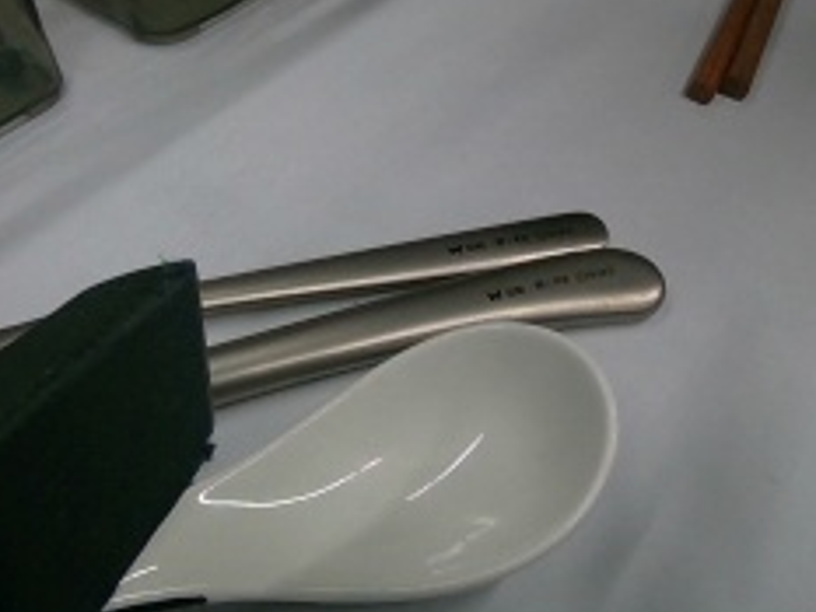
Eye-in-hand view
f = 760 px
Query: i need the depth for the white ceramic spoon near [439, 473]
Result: ~5.0 inches
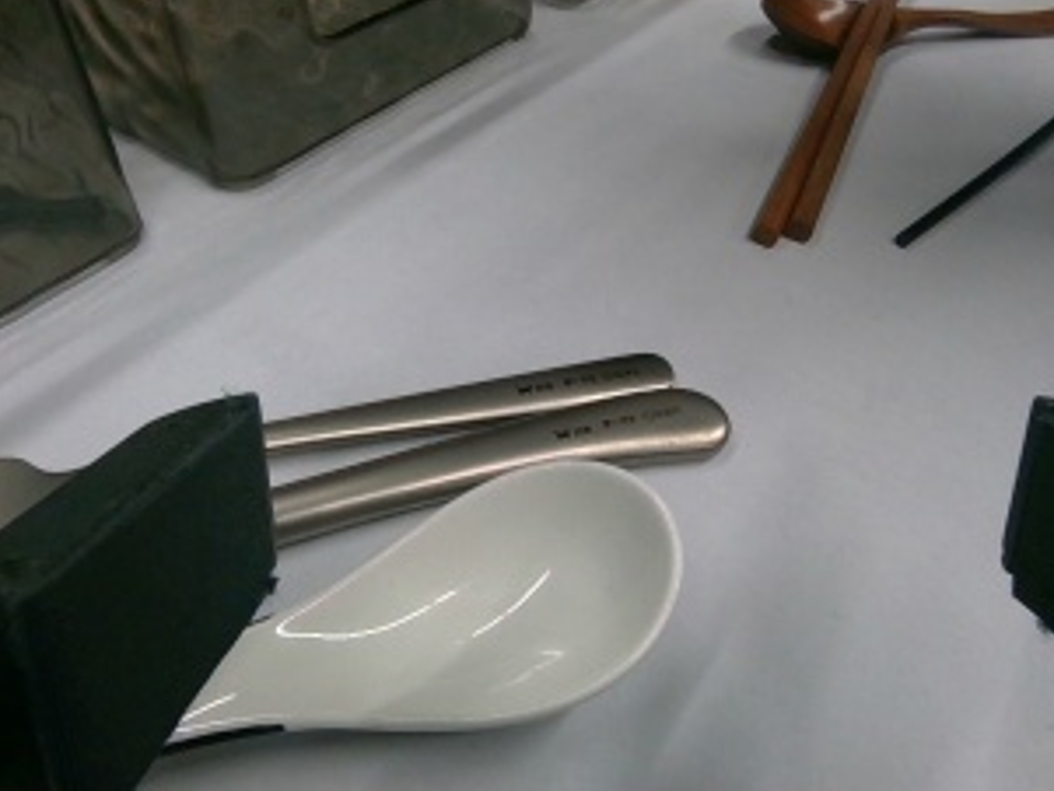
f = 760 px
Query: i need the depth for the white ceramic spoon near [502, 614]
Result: ~5.1 inches
